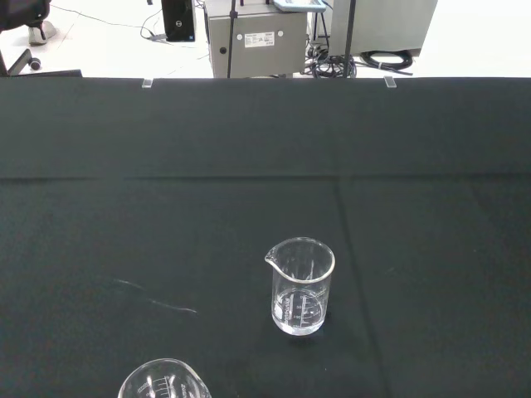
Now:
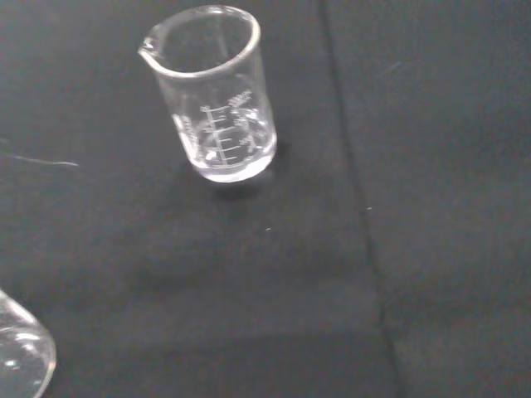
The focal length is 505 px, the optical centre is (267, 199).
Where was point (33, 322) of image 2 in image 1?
out of view
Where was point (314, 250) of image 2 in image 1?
[353, 385]
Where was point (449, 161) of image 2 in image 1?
[426, 337]
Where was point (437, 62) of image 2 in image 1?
[416, 271]
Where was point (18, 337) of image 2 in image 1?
out of view
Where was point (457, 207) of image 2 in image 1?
[432, 367]
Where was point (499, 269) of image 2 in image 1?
out of view
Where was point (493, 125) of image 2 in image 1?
[449, 317]
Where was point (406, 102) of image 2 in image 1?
[399, 295]
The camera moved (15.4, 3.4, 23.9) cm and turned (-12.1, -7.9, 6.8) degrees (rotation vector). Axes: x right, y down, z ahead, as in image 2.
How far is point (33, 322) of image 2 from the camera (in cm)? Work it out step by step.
Same point in image 1: out of view, so can't triangulate
Estimated depth: about 30.9 cm
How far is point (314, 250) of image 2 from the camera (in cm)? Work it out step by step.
Same point in image 1: (353, 385)
Lens distortion: small
Corrected for the turn = (353, 385) rotated by (12.1, 7.9, -6.8) degrees = (436, 260)
Disparity in x = 436 - 314 = 122 px
Pixels from centre = 436 - 267 = 169 px
Depth = (focal length * move right - pixels from centre * move ahead) / disparity = (505 * 15.4 - 169 * 23.9) / 122 = (7777 - 4039.1) / 122 = 3737.9 / 122 = 30.6 cm
